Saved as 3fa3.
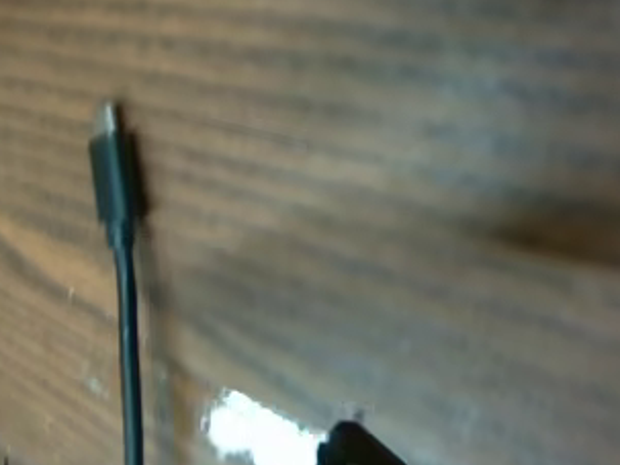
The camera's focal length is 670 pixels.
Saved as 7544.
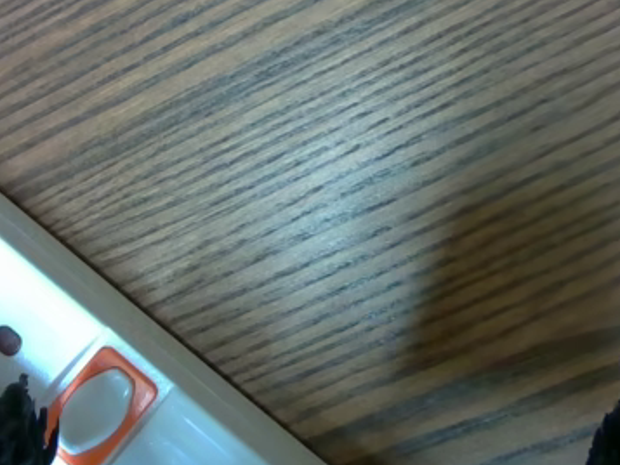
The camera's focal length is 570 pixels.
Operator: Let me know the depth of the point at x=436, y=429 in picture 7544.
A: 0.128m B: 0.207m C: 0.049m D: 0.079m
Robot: A
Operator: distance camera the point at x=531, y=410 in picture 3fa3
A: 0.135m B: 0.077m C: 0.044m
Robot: A
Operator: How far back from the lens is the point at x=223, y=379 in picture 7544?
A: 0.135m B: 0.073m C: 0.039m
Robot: A
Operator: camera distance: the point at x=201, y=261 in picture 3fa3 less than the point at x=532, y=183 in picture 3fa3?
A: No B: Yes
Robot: A
